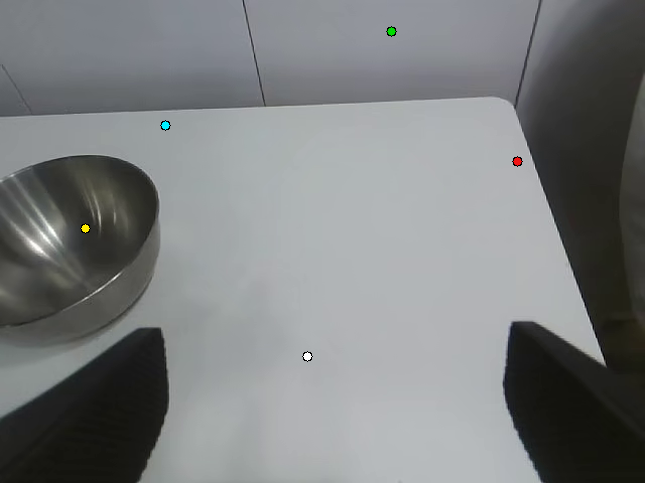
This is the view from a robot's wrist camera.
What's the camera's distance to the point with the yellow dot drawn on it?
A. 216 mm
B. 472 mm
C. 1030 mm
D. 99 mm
B. 472 mm

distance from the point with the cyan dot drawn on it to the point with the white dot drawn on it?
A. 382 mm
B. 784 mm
A. 382 mm

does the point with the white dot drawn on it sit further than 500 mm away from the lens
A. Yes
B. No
B. No

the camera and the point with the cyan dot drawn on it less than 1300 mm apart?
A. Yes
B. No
A. Yes

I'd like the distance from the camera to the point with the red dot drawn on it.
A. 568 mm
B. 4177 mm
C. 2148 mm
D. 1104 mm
A. 568 mm

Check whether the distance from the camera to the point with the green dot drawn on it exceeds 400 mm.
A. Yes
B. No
A. Yes

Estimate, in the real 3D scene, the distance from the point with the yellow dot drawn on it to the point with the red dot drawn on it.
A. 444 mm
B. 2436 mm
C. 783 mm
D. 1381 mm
A. 444 mm

